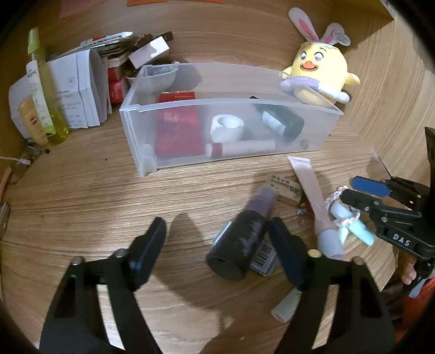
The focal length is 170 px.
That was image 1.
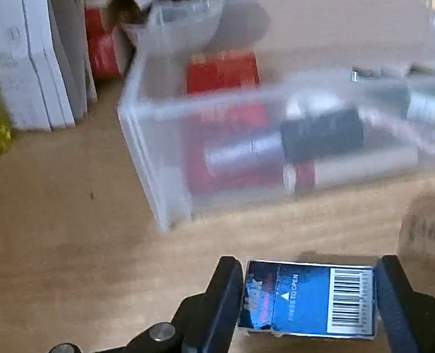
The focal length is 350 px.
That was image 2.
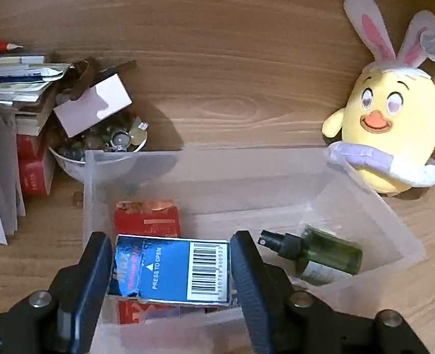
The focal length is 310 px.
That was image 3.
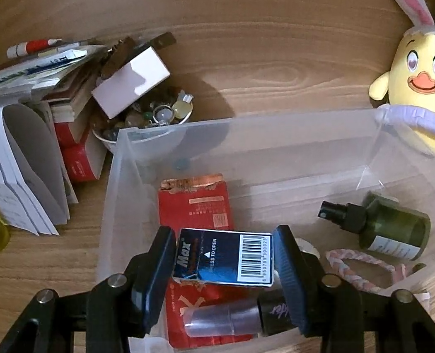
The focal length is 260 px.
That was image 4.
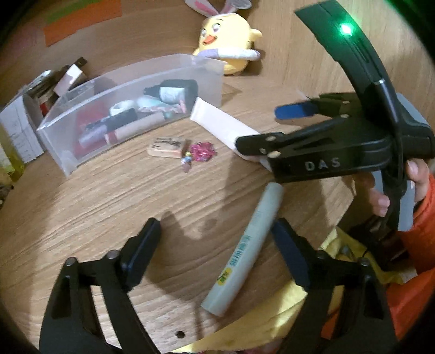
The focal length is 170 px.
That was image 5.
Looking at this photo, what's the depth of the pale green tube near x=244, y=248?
Depth: 9.8 centimetres.
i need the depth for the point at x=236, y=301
8.6 centimetres.
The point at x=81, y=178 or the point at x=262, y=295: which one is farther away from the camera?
The point at x=81, y=178, it's more distant.
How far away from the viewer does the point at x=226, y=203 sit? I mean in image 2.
Looks like 19.3 centimetres.
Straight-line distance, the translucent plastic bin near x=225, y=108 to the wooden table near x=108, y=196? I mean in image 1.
Estimated: 13.9 centimetres.
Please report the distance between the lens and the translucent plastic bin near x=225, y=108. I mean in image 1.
I'd estimate 13.1 centimetres.
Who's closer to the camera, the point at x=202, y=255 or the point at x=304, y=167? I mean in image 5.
The point at x=304, y=167, it seems.
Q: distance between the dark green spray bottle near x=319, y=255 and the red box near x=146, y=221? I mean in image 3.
That's roughly 15.0 centimetres.
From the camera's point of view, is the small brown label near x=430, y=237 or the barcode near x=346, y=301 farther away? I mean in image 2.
Looks like the small brown label.
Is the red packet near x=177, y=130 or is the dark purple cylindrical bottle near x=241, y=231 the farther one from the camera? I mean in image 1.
Farther: the red packet
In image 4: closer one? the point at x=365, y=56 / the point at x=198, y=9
The point at x=198, y=9 is closer to the camera.
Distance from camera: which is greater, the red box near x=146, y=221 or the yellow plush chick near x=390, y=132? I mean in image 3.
The yellow plush chick sits farther back.
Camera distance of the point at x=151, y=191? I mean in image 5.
About 14.3 centimetres from the camera.
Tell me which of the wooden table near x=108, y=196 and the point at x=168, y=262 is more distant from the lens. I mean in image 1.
I think the wooden table near x=108, y=196.
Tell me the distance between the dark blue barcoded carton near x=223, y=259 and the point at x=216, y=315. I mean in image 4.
approx 4.4 centimetres
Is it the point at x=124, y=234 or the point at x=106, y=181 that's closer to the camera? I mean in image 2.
The closer one is the point at x=124, y=234.
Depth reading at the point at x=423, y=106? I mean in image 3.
The camera is 32.7 centimetres from the point at x=423, y=106.
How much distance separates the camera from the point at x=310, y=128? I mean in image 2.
The camera is 16.0 centimetres from the point at x=310, y=128.
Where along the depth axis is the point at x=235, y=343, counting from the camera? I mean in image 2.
Maybe 14.2 centimetres.
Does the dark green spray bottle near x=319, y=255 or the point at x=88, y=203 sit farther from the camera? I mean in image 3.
The dark green spray bottle near x=319, y=255 is deeper.
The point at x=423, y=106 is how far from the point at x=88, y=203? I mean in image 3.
Roughly 38.9 centimetres in a straight line.
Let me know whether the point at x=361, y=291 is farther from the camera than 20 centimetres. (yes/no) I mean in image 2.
no
